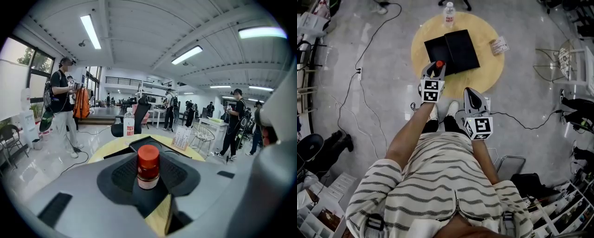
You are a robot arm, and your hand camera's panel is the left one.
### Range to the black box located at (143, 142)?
33.8 centimeters.

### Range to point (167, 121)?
265.2 centimeters.

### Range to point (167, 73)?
344.9 centimeters.

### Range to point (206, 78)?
306.0 centimeters.

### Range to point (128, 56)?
226.9 centimeters.

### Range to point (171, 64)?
263.4 centimeters.

